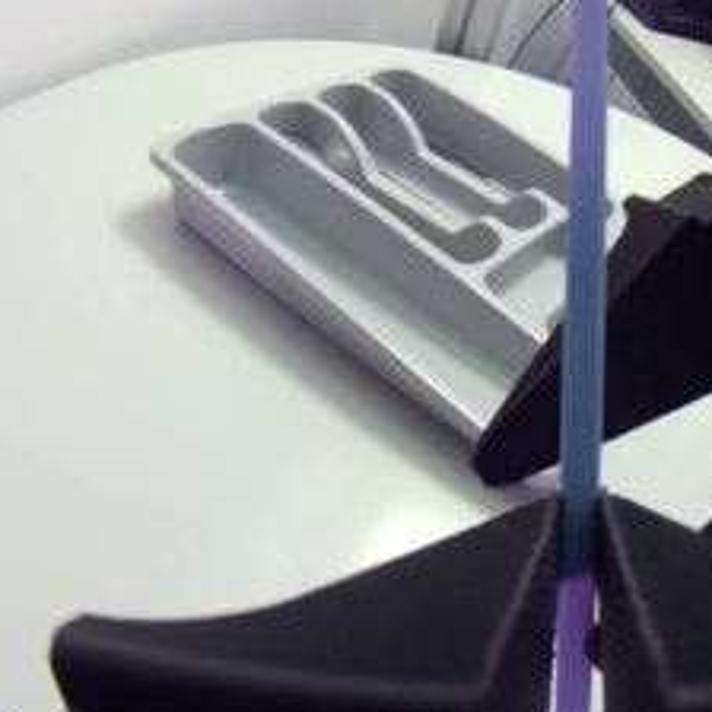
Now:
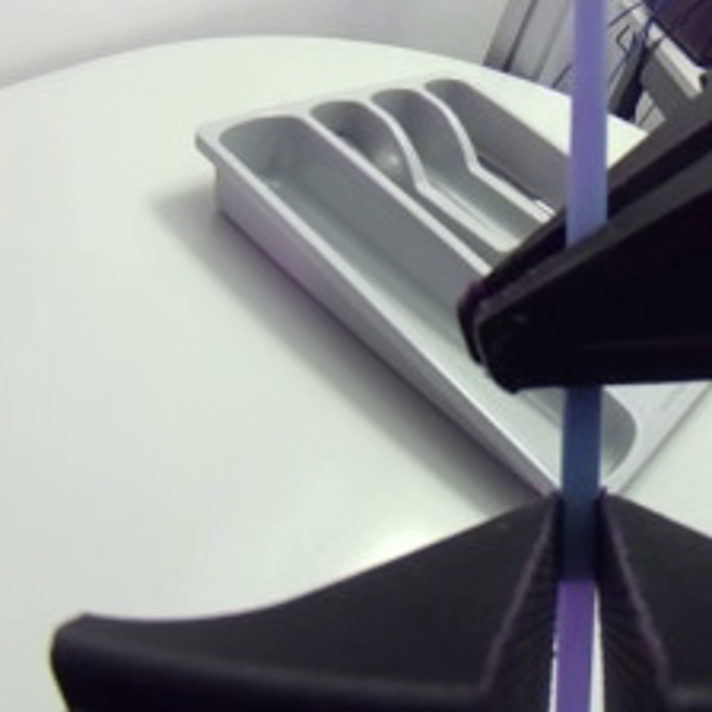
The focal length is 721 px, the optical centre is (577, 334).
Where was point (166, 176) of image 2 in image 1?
[128, 192]
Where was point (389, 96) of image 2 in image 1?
[336, 93]
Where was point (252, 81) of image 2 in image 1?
[204, 90]
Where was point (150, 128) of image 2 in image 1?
[111, 147]
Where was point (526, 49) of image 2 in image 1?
[475, 27]
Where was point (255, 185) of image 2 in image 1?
[210, 195]
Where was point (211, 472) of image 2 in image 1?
[189, 471]
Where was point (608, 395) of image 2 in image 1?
hidden
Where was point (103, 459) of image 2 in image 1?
[88, 469]
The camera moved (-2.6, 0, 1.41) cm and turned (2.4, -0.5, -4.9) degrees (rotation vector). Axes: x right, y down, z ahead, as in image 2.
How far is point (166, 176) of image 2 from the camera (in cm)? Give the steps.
Match in image 1: (128, 192)
Lens distortion: too large to triangulate
Depth by eye ≈ 46.6 cm
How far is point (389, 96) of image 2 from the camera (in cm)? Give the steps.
Match in image 1: (336, 93)
Lens distortion: too large to triangulate
Depth by eye ≈ 57.3 cm
